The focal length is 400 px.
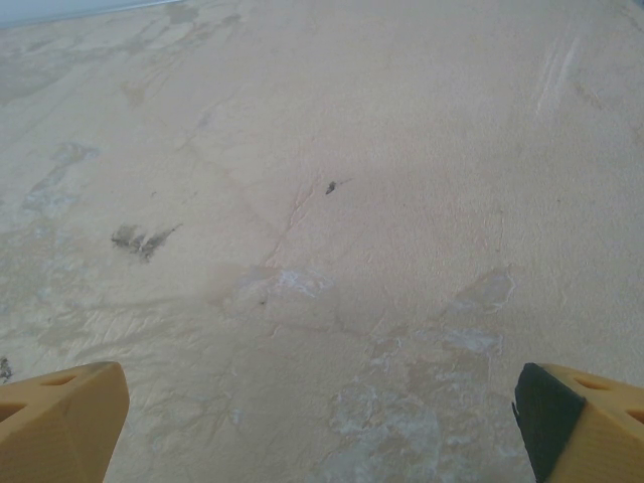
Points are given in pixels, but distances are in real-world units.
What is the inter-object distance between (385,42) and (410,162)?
120 millimetres

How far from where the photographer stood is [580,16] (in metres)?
0.27

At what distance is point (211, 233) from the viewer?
0.19 meters

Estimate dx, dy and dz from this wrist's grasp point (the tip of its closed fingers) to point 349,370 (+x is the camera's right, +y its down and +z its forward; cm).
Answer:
(1.1, 1.5, 5.4)

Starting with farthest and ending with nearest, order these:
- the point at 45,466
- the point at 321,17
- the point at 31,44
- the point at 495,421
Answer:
1. the point at 31,44
2. the point at 321,17
3. the point at 495,421
4. the point at 45,466

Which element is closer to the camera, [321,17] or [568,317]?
[568,317]

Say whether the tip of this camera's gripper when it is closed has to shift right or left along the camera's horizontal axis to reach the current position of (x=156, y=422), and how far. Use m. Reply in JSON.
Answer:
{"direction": "left", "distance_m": 0.061}

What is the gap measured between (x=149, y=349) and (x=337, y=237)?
0.305 ft

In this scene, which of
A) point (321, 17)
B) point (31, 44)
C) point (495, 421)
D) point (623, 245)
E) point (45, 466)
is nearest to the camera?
point (45, 466)

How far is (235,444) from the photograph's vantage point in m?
0.14

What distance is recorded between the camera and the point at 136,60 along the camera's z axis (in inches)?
11.85

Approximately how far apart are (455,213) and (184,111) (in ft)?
0.59

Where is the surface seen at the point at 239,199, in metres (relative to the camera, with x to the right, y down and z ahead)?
(-0.041, -0.020, 0.204)

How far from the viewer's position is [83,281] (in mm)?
186

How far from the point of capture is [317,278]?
0.17 m

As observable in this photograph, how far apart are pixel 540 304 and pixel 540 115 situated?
0.12m

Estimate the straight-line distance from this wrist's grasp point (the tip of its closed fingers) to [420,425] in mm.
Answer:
60

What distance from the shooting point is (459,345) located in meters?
0.15

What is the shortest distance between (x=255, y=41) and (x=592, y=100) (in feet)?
0.74

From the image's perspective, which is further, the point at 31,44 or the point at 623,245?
the point at 31,44

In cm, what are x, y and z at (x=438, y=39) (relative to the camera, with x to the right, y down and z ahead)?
(8.1, -13.7, 27.0)

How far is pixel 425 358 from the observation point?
14.7 centimetres

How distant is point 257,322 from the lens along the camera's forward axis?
163 mm

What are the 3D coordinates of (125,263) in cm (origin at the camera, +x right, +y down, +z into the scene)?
(-9.3, 1.2, 18.9)

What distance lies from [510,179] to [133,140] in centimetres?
21.7

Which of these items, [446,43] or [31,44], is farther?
[31,44]

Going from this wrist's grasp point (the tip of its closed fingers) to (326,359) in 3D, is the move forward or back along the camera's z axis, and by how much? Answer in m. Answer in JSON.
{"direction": "forward", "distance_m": 0.057}
